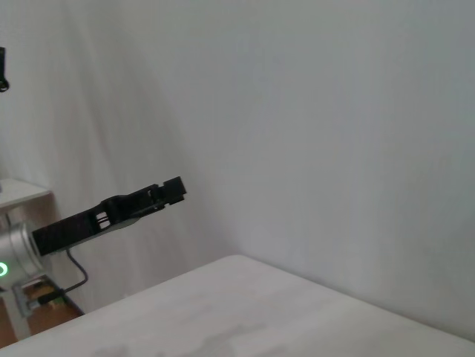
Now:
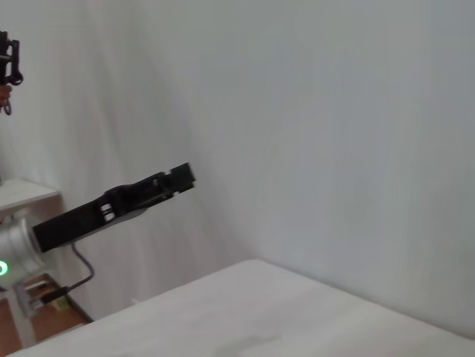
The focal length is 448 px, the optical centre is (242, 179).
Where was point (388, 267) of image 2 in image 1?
[359, 260]
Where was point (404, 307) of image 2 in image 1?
[375, 298]
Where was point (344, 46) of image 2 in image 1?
[313, 50]
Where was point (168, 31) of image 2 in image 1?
[151, 34]
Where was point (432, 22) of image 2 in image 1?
[392, 28]
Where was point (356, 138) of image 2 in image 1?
[327, 138]
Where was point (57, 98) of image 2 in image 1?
[47, 99]
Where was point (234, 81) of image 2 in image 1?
[214, 83]
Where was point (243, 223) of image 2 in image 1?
[226, 220]
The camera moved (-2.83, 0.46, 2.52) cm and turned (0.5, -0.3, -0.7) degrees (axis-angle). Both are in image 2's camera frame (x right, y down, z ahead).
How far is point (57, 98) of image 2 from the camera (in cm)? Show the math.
Match in image 1: (47, 99)
Lens distortion: small
Without the rotation = (47, 99) rotated by (-0.5, 0.3, 0.7) degrees = (51, 101)
Disparity in x = 51 - 57 = -6 px, too small to triangulate
Estimated depth ≈ 142.3 cm
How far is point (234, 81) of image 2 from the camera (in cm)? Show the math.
Match in image 1: (214, 83)
Lens distortion: small
Without the rotation = (214, 83) rotated by (-0.5, 0.3, 0.7) degrees = (218, 87)
Disparity in x = 218 - 234 = -16 px
Pixels from centre = 218 - 242 = -24 px
Depth = (focal length × move right - pixels from centre × move ahead) / disparity = (448 × (-2.83) - (-24) × 2.52) / (-16) = (-1267.84 - (-60.48)) / (-16) = -1207.36 / (-16) = 75.5 cm
